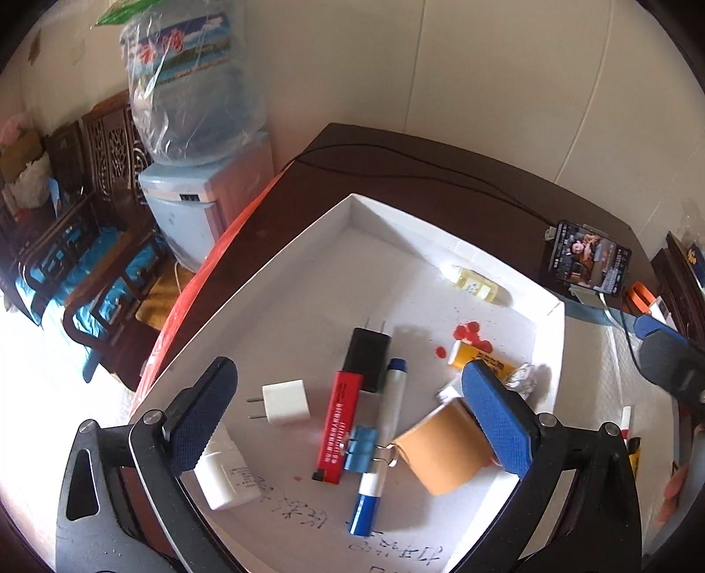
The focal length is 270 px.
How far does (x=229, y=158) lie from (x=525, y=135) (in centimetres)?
63.4

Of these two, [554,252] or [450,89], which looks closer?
[554,252]

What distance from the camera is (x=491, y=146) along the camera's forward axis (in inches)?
19.06

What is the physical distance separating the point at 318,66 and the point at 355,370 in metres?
0.59

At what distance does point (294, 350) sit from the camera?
0.693ft

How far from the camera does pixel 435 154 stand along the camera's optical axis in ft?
1.47

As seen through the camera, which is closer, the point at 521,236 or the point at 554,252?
the point at 554,252

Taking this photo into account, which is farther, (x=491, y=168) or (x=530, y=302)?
(x=491, y=168)

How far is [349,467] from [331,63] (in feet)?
2.14

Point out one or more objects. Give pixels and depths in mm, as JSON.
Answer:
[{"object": "white tray", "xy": [309, 247], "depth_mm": 249}]

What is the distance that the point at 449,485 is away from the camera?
0.12 metres

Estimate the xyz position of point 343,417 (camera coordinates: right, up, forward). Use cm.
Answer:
(-0.4, -8.2, 15.9)

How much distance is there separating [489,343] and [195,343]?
0.24 m

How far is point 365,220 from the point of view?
284 mm

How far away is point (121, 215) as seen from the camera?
2.513ft

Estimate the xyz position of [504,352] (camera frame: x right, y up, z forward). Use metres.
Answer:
(0.143, -0.059, 0.217)

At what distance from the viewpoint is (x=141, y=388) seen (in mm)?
197

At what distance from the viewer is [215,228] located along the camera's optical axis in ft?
1.69
